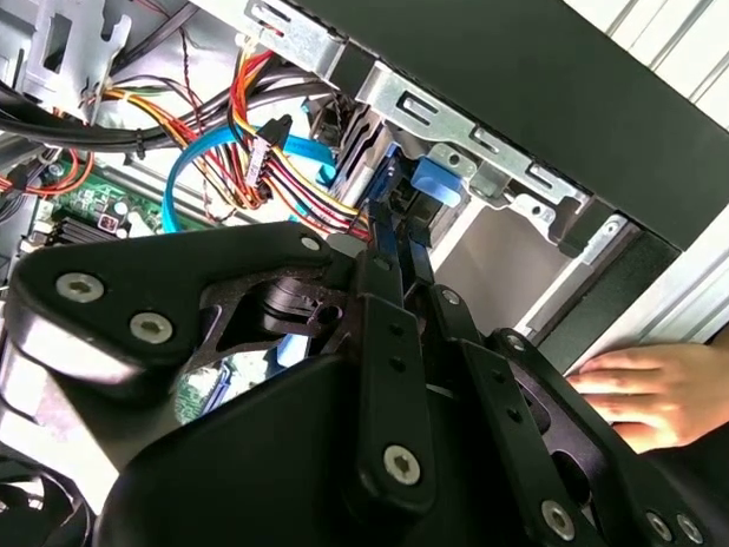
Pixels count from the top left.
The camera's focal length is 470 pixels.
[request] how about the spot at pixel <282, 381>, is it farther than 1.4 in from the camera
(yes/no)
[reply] yes
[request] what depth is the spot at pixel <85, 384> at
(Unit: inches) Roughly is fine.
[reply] Approximately 3 in.
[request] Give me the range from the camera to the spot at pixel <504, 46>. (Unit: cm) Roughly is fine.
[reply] It's about 13 cm away.
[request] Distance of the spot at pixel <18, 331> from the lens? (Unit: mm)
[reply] The depth is 65 mm.
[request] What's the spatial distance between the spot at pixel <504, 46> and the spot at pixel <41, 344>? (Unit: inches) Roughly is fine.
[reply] That's roughly 5 in.
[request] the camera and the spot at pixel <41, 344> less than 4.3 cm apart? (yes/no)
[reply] no
